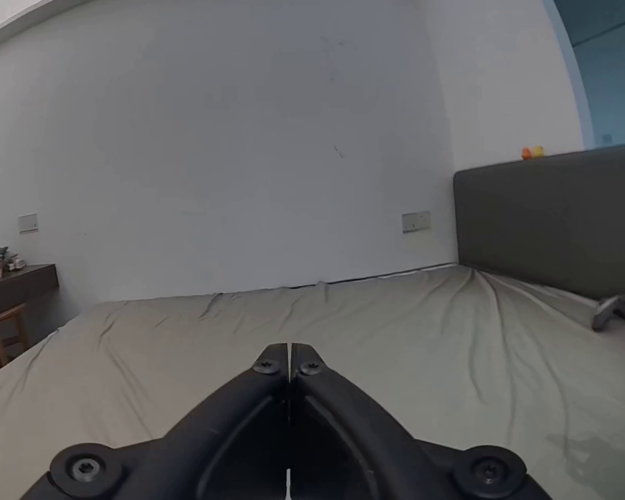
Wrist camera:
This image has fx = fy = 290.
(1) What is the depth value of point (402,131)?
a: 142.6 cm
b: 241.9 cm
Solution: a: 142.6 cm
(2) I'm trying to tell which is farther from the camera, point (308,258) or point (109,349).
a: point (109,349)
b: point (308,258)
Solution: b: point (308,258)
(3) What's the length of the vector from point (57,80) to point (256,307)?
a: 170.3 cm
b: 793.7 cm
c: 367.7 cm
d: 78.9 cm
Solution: a: 170.3 cm
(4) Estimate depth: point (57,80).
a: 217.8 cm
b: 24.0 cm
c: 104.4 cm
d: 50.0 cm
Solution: c: 104.4 cm
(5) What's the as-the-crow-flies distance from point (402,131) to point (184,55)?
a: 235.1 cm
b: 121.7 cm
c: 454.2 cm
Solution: b: 121.7 cm
